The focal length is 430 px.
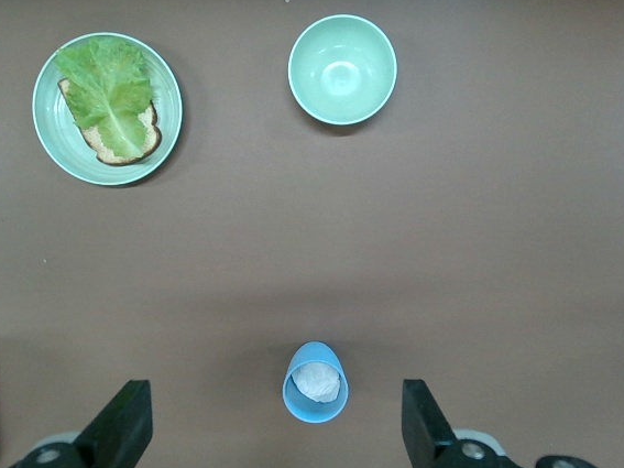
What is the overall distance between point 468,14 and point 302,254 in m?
0.40

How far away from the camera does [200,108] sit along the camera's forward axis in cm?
58.2

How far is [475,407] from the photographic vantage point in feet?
2.05

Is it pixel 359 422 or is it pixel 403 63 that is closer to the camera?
pixel 403 63

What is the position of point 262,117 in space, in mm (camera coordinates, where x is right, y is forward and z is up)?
(-68, 585, 161)

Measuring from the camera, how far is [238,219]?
596mm

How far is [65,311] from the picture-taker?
0.60 meters

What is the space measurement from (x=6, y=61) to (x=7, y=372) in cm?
44.2

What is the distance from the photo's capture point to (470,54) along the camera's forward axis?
1.905ft

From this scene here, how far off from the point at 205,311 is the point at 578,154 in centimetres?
56.8

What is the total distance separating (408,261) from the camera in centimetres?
60.4

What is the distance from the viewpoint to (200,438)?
623mm

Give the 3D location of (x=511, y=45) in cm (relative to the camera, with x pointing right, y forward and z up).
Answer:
(27.3, 58.0, 25.8)

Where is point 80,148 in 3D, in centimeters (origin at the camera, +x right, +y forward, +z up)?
(-31.7, 57.5, 11.8)

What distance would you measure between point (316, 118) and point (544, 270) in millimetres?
387

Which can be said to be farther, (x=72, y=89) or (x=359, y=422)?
(x=359, y=422)

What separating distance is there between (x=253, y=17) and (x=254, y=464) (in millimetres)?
637

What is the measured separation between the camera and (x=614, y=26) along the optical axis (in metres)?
0.58

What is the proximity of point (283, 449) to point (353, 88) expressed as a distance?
0.53 metres

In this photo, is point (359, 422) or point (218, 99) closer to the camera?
point (218, 99)

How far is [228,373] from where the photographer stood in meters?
0.61
